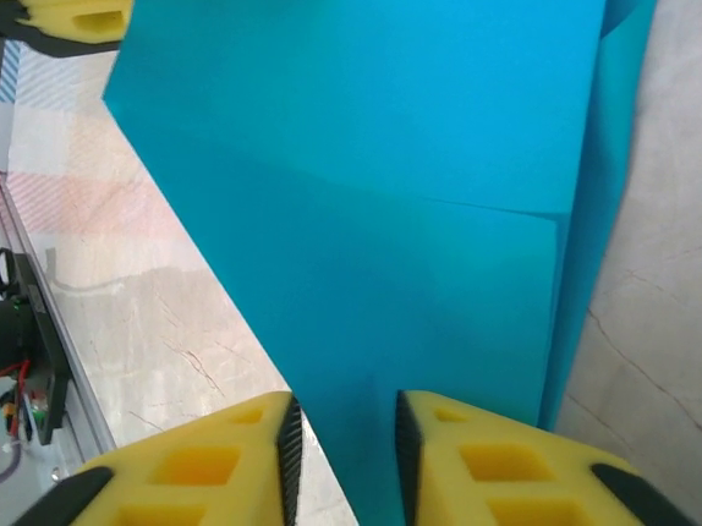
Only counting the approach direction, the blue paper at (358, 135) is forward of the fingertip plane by 30 mm.
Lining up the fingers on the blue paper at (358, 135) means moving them 2 mm to the right and 47 mm up.
